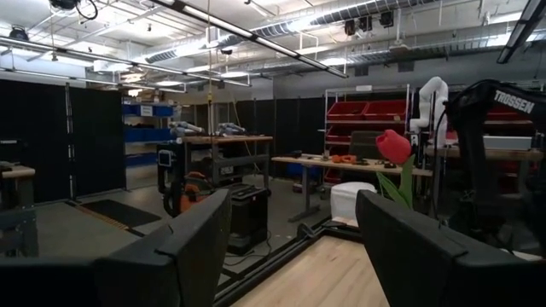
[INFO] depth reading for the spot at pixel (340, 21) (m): 3.93
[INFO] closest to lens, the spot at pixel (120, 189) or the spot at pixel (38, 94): spot at pixel (38, 94)
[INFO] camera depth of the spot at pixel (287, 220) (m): 3.24
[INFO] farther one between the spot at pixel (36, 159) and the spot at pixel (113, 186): spot at pixel (113, 186)
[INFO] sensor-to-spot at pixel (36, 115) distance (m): 3.70
